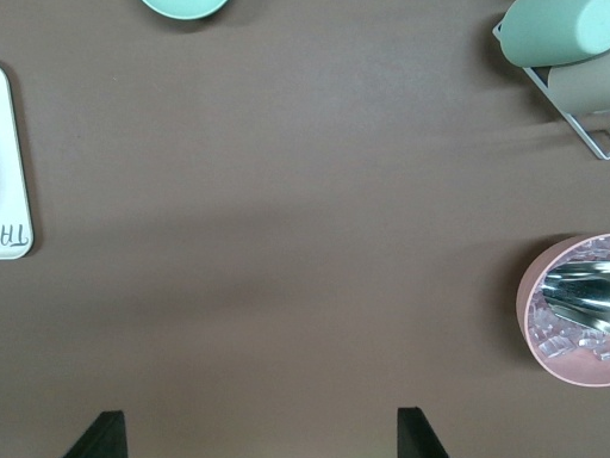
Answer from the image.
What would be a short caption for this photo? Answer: Gripper above a mostly empty brown tabletop with kitchenware at its edges
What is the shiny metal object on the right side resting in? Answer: A pink bowl of clear cubes
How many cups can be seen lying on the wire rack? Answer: Two
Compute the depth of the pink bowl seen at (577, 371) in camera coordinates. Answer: 60.0 centimeters
